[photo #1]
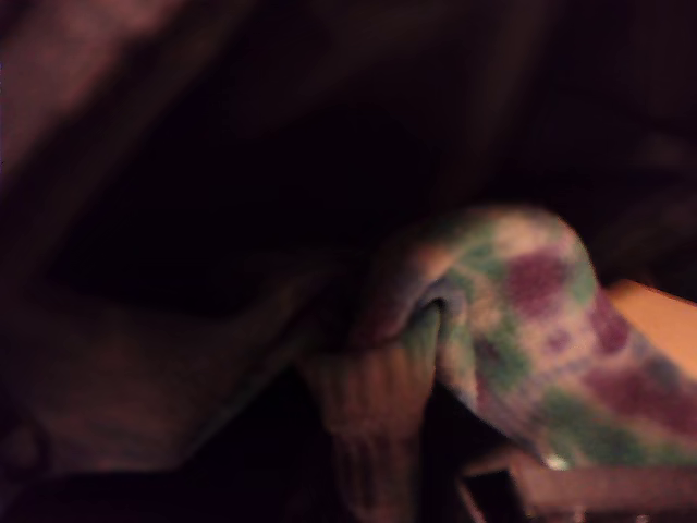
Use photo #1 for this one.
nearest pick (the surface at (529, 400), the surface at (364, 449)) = The surface at (364, 449)
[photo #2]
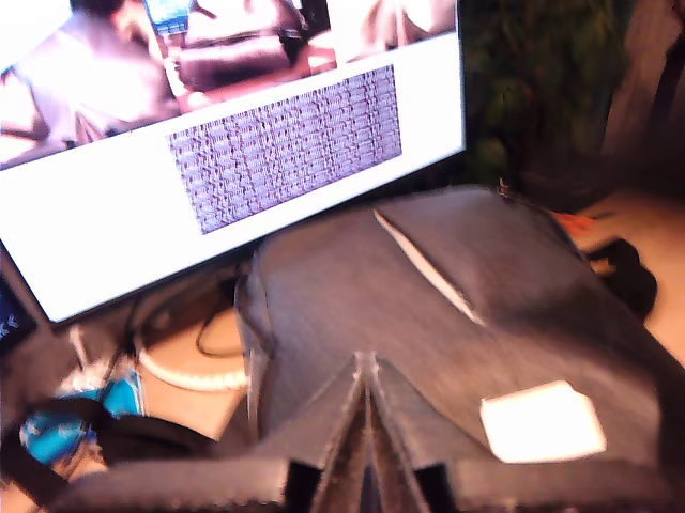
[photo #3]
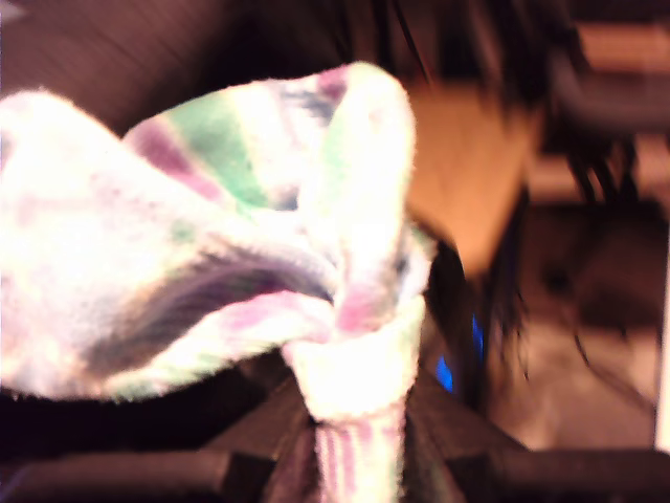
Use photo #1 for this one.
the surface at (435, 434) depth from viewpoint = 9.1 centimetres
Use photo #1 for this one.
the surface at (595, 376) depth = 13.8 centimetres
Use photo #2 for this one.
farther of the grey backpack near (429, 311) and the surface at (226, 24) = The surface at (226, 24)
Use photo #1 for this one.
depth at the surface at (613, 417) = 14.2 centimetres
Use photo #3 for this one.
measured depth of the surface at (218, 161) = 11.3 centimetres
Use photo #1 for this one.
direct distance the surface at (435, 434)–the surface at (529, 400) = 5.7 centimetres
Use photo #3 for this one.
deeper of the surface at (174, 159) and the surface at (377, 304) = The surface at (174, 159)
